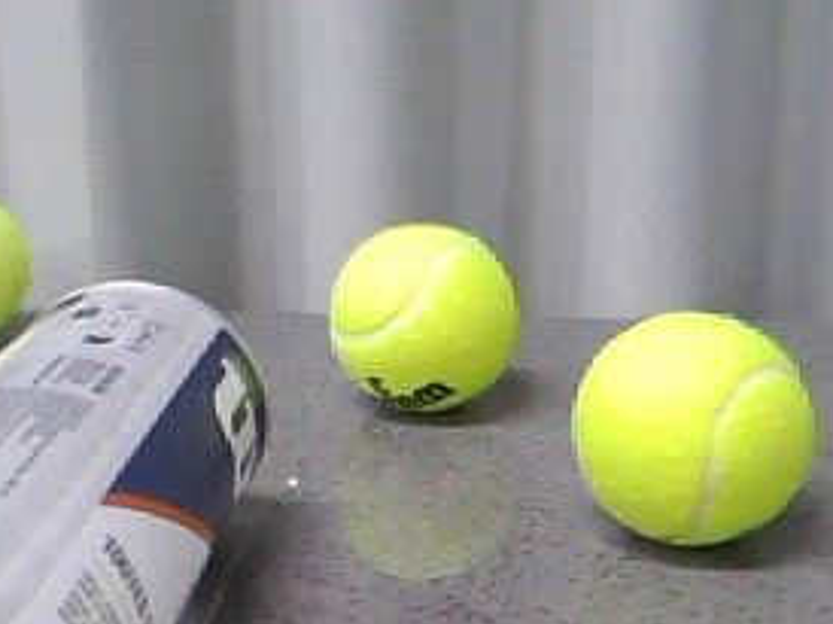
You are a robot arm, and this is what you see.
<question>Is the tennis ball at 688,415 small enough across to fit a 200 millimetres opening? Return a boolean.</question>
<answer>True</answer>
